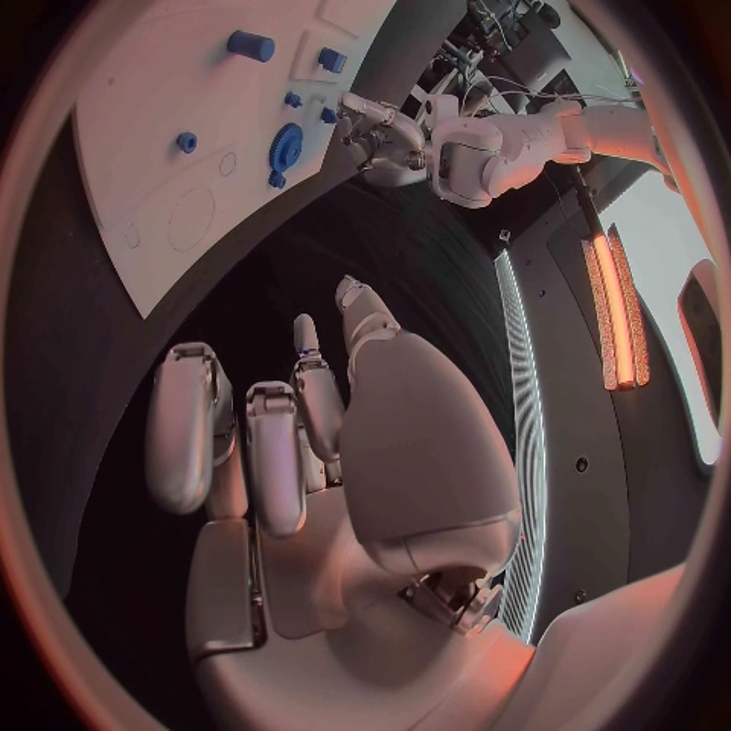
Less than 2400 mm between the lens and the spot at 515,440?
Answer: Yes.
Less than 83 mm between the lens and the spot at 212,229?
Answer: No.
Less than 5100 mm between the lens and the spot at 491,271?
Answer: Yes.
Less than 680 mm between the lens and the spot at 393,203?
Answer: No.
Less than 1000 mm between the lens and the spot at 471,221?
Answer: No.
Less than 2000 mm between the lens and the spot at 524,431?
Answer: Yes.
